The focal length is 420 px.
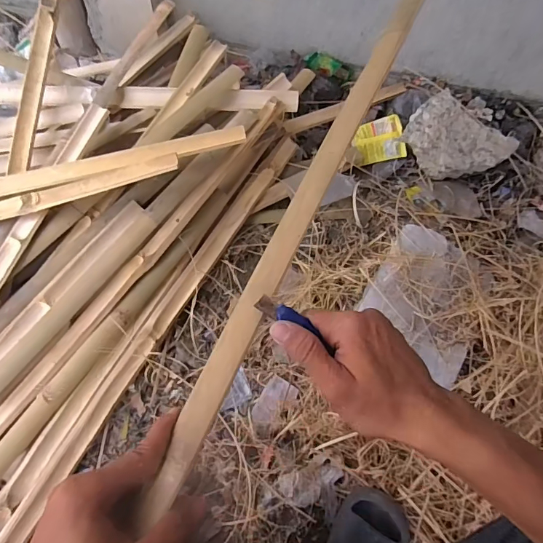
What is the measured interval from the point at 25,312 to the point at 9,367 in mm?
91

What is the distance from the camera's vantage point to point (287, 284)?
82.5 cm

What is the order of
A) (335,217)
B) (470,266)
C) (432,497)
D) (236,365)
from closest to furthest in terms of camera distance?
(236,365), (432,497), (470,266), (335,217)

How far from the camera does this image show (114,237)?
74.9 cm

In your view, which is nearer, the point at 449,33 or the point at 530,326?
the point at 530,326

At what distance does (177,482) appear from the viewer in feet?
0.90

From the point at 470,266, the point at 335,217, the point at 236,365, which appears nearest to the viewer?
the point at 236,365

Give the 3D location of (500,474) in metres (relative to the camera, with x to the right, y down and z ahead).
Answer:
(0.148, 0.132, 0.268)

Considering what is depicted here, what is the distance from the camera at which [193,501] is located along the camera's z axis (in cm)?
28.1

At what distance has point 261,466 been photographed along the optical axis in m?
0.70

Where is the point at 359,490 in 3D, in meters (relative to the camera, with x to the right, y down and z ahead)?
(0.150, 0.378, 0.709)

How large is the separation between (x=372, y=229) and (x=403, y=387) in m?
0.65

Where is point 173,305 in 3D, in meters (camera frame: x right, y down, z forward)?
(-0.184, 0.065, 0.779)

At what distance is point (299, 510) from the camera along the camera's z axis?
67.8 centimetres

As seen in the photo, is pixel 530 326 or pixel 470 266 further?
pixel 470 266

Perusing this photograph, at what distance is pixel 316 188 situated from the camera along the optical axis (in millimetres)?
375

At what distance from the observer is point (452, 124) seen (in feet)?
3.07

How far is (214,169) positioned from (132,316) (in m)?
0.31

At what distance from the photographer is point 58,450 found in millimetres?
677

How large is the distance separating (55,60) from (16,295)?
0.64m

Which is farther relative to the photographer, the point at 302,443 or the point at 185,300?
the point at 185,300

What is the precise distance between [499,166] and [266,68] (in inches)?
24.01

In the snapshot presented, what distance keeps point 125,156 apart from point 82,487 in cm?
62.1
